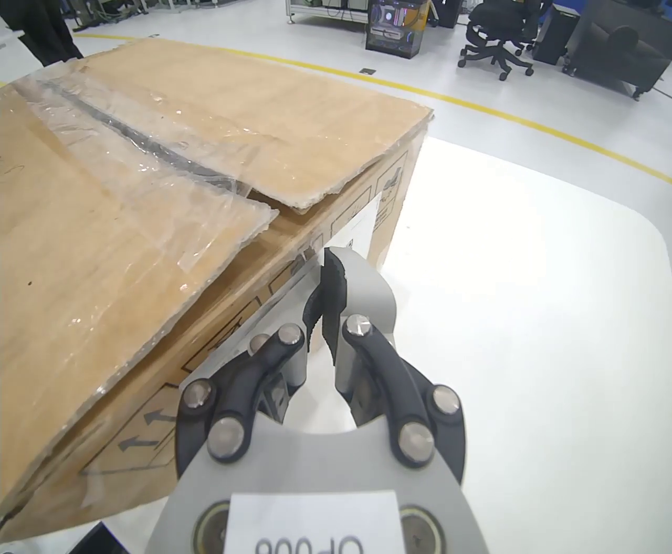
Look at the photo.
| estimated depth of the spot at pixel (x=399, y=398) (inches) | 2.6 |
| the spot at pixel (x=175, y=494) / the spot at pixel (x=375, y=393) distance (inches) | 2.0 |
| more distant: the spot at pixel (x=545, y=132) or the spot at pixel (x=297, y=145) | spot at pixel (x=545, y=132) |
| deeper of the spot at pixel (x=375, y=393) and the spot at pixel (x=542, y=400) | spot at pixel (x=542, y=400) |
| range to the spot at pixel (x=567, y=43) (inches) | 81.4 |
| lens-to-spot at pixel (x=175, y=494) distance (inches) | 1.9 |
